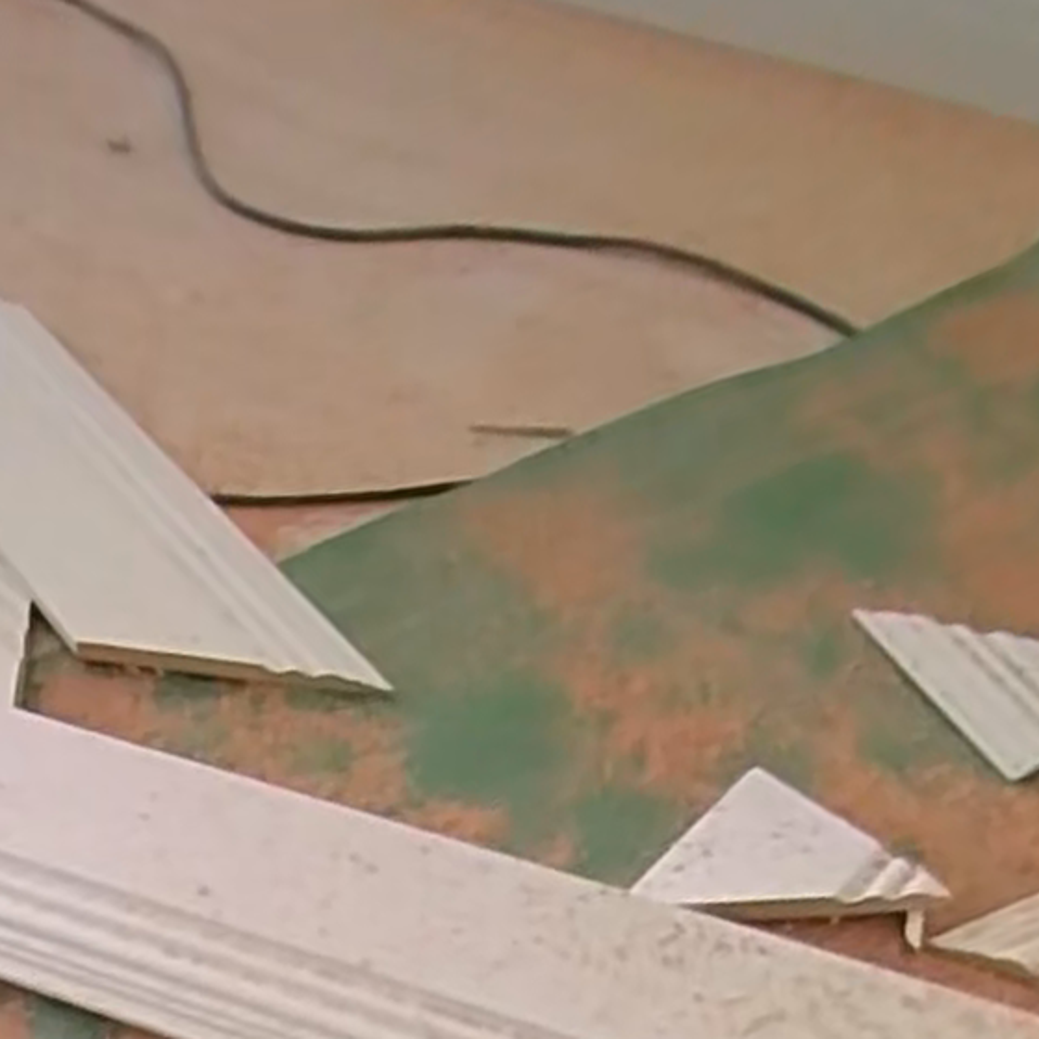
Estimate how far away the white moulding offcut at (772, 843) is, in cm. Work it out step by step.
Endpoints: (681, 835), (949, 893)
True size ≈ 10.3 cm
Size in pixels = √((949 - 681)² + (893 - 835)²) = 274 px
Focal length ≈ 1380 px
Depth = focal length · true size / size in pixels = 1380 · 10.3 / 274 = 51.9 cm
